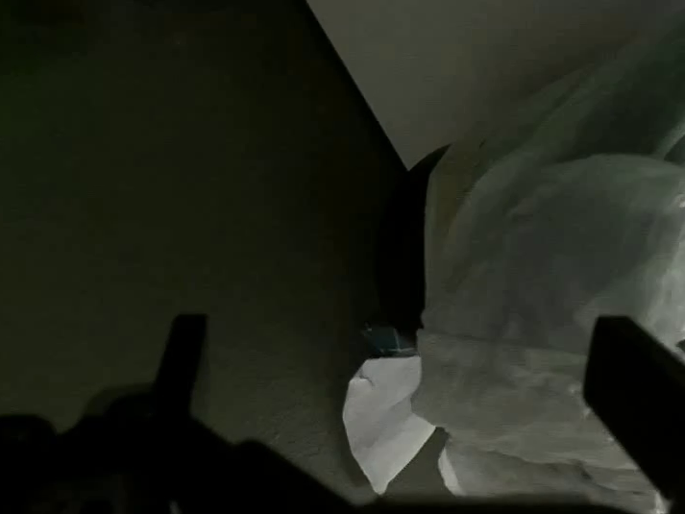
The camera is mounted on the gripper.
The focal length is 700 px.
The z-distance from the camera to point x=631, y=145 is 245 mm.
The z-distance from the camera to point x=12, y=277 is 485 mm.
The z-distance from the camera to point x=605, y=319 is 158 mm.
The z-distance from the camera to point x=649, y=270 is 219 mm.
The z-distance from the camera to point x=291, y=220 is 609 mm.
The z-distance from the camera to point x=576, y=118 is 274 mm.
